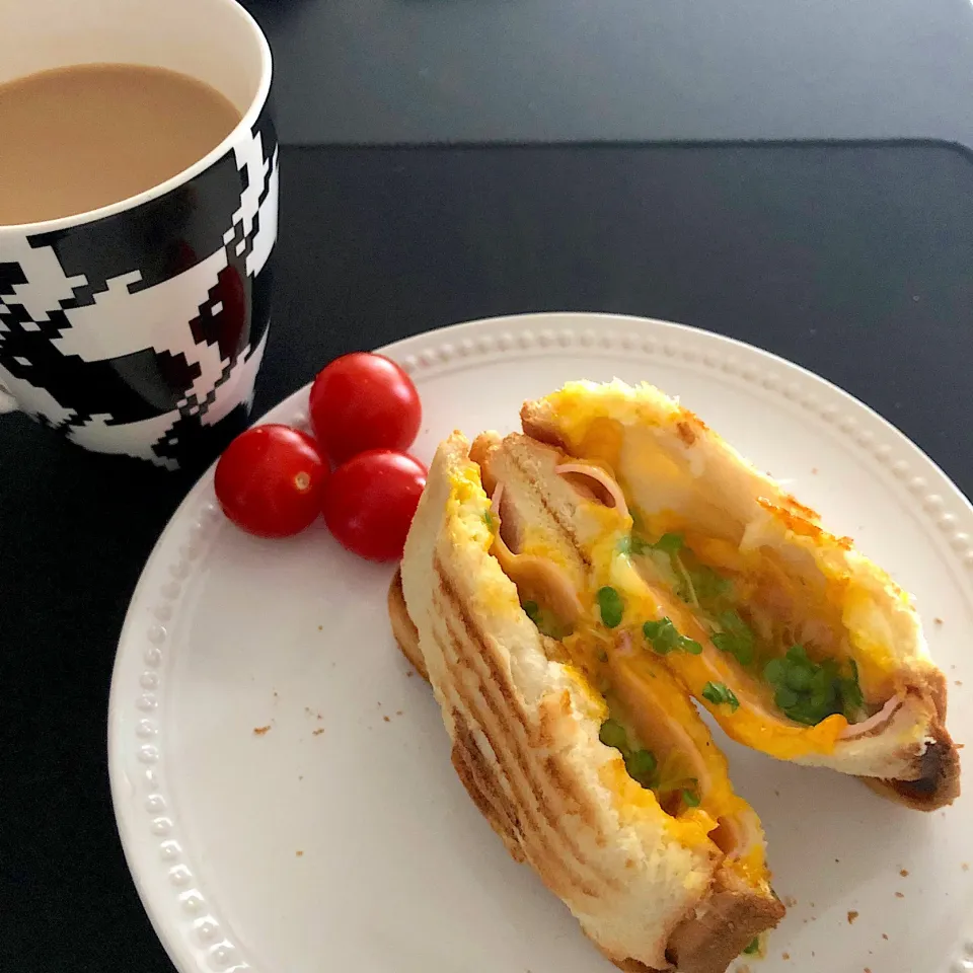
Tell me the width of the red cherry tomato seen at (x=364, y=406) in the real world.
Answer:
1 in
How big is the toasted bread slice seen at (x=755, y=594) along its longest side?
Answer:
5 in
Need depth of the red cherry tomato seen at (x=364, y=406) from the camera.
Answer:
14 in
